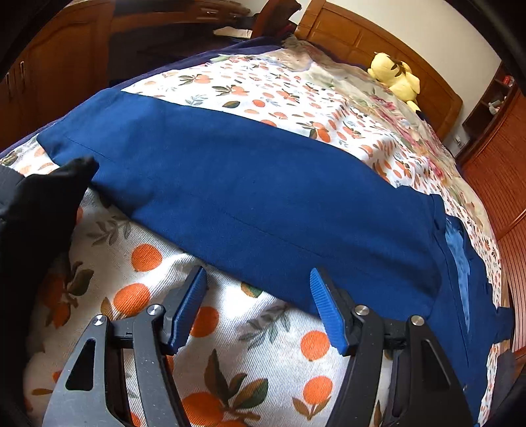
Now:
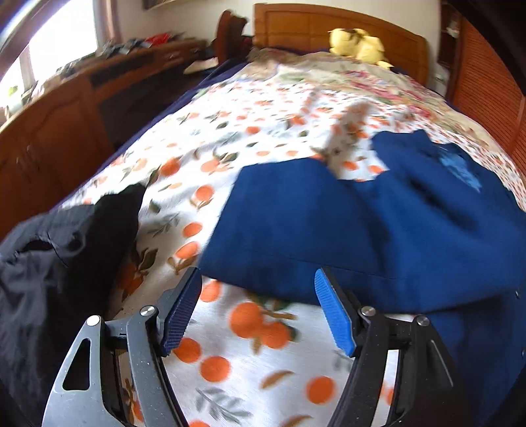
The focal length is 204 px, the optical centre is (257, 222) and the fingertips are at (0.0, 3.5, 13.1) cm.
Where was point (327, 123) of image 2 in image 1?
[356, 152]
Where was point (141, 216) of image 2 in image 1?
[85, 206]
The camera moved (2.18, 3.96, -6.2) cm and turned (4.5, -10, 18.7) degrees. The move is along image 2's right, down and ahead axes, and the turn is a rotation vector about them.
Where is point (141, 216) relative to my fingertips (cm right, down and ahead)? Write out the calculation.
Match in image 1: (85, 206)
Lens distortion: too large to triangulate
Depth ≈ 18.4 cm
Right of the camera ≈ -11.9 cm
Down from the camera ≈ -0.6 cm
Offset = (right, down, depth) − fingertips = (-11.9, -0.6, 18.4) − (0.0, 3.5, 13.1) = (-11.9, -4.1, 5.3) cm
Between the fingers? no
